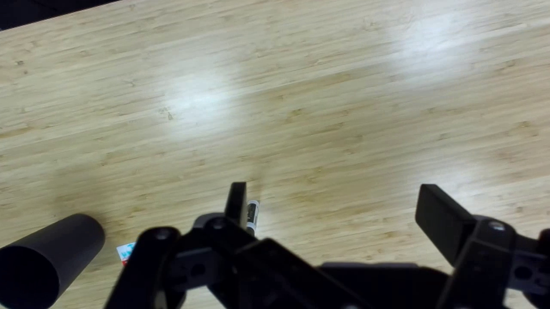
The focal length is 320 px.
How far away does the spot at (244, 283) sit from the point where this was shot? Somewhere near 9.5 cm.
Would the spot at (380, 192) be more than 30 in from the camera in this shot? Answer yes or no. no
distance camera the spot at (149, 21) About 41.2 cm.
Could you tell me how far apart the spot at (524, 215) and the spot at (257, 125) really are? 40.8 cm or so.
